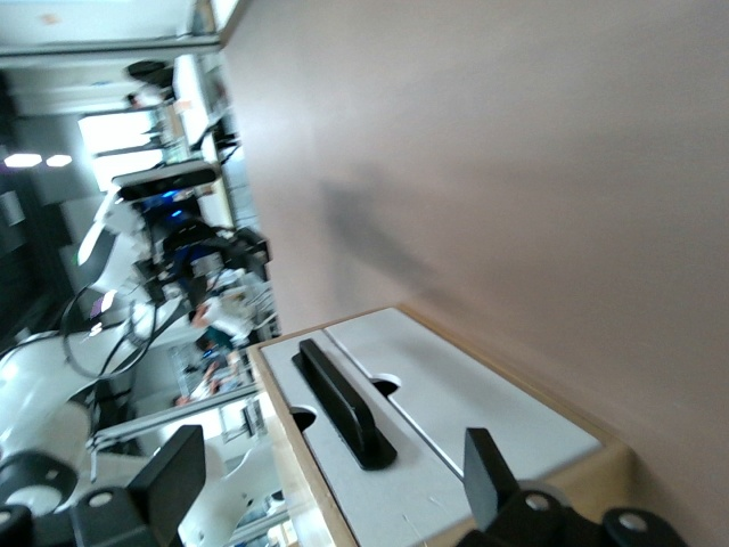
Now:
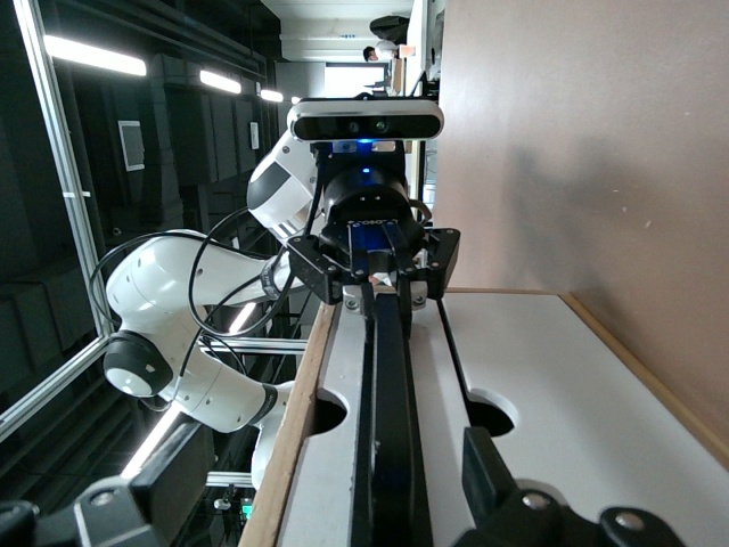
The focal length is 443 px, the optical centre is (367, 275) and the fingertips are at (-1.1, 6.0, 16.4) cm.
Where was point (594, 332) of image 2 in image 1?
[421, 323]
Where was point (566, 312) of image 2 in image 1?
[403, 316]
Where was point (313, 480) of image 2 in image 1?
[320, 444]
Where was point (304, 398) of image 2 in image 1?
[286, 414]
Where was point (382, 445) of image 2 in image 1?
[354, 407]
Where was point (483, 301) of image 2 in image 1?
[351, 324]
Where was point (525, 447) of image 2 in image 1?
[408, 393]
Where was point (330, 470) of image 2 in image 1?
[326, 437]
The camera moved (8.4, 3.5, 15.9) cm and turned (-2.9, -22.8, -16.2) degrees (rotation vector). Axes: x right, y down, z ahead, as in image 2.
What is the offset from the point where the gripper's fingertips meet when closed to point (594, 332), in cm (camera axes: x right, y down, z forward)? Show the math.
Match in image 1: (421, 323)
Lens distortion: small, but the parallax is too slight for a reliable depth
Depth ≈ 29.9 cm
Right of the camera ≈ 15.5 cm
Down from the camera ≈ 3.9 cm
Offset = (right, down, depth) − fingertips = (15.5, 3.9, 29.9) − (-1.1, 6.0, 16.4) = (16.6, -2.1, 13.5) cm
Between the fingers? no
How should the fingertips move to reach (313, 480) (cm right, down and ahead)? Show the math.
Match in image 1: (320, 444)
Lens distortion: small
Corrected for the turn = (320, 444) rotated by (2.9, 22.8, 16.2) degrees = (454, 427)
Parallax in x = 454 − 313 = 141 px
Pixels from centre = 454 − 367 = 87 px
Depth = (focal length × move right − pixels from centre × move ahead) ÷ parallax = (443 × 8.4 − 87 × 15.9) ÷ 141 = (3721.2 − 1383.3) ÷ 141 = 2337.9 ÷ 141 = 16.6 cm
Right of the camera = (x − centre x) × depth ÷ focal length = (313 − 367) × 16.6 ÷ 443 = -2.0 cm
Down from the camera = (y − centre y) × depth ÷ focal length = (480 − 275) × 16.6 ÷ 443 = 7.7 cm
Offset = (right, down, depth) − fingertips = (-2.0, 7.7, 16.6) − (-1.1, 6.0, 16.4) = (-0.9, 1.7, 0.2) cm
Between the fingers? maybe
